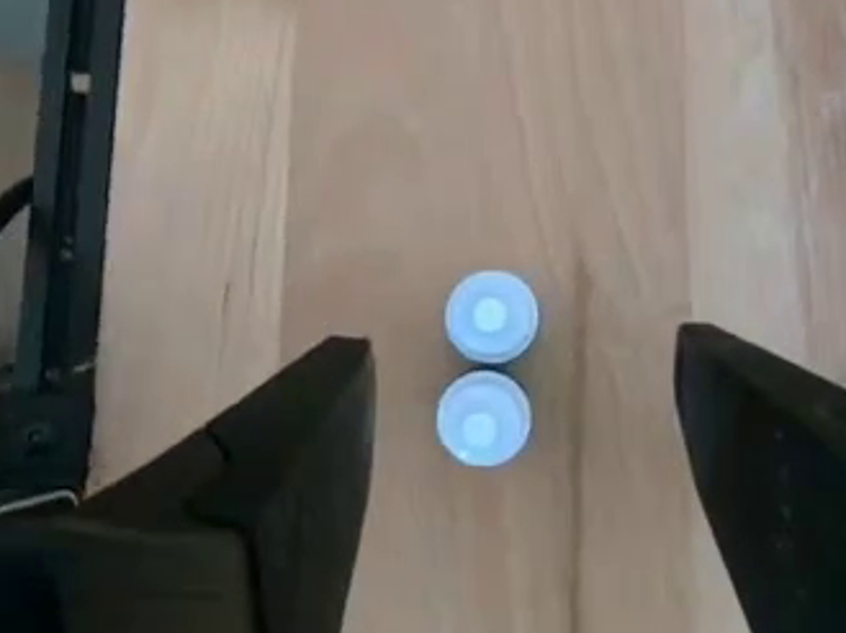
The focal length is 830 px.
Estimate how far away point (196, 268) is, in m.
0.192
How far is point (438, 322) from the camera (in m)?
0.187
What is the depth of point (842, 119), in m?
0.187
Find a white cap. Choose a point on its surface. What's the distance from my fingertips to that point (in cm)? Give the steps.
Where the fingertips would meet: at (528, 352), depth ~ 10.9 cm
White cap: at (492, 320), depth ~ 14.8 cm
Ahead = object depth - fingertip depth = 14.8 - 10.9 = 3.9 cm
Right of the fingertips ~ -0.3 cm
Down from the fingertips ~ 0.1 cm
Total distance = sqrt(ahead**2 + right**2 + down**2) = sqrt(3.9**2 + (-0.3)**2 + 0.1**2) = 3.9 cm
